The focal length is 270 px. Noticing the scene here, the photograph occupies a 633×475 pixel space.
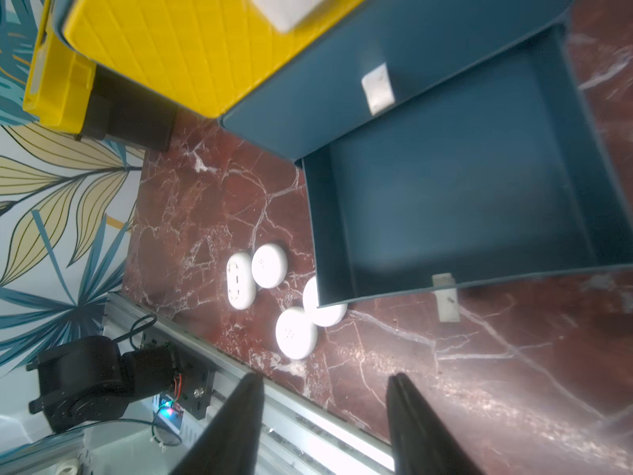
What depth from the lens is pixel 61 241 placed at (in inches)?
21.51

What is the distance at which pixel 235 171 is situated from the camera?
40.1cm

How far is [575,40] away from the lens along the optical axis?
0.615 feet

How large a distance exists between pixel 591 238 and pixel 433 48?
153 millimetres

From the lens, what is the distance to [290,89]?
153 mm

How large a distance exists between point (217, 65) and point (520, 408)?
277 millimetres

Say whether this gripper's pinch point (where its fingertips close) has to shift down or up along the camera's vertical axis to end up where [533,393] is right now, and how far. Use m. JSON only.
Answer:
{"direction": "down", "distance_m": 0.052}

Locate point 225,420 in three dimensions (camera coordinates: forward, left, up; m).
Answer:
(0.072, 0.024, -0.045)

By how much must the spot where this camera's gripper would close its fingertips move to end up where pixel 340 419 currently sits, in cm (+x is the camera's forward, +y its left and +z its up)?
(16.7, -2.1, -11.7)

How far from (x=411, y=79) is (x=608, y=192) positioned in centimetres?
11.8

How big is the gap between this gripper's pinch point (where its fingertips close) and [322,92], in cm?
14.4

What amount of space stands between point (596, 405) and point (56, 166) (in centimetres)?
81.1

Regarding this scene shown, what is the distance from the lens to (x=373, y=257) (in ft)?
0.837

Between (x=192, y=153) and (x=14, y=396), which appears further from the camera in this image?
(x=192, y=153)

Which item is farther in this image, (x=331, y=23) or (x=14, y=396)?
(x=14, y=396)

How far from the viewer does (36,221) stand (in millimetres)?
516

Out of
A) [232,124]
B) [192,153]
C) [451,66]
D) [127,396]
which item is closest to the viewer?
[451,66]

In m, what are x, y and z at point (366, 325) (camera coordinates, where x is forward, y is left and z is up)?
(0.256, -0.048, -0.078)

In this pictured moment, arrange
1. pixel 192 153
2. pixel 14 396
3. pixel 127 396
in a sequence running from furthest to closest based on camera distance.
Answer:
1. pixel 192 153
2. pixel 127 396
3. pixel 14 396

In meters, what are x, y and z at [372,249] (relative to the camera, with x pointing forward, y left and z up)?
(0.256, -0.054, -0.011)

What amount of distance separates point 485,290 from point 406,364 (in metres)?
0.089

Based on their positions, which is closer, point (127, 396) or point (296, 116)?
point (296, 116)

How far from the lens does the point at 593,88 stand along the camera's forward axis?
0.180 meters

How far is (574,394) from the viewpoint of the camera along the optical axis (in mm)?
171

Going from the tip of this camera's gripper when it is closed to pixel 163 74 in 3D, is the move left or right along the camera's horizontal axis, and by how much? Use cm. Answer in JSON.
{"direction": "left", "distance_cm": 7.8}

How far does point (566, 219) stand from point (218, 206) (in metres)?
0.402

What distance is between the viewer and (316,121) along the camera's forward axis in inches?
7.17
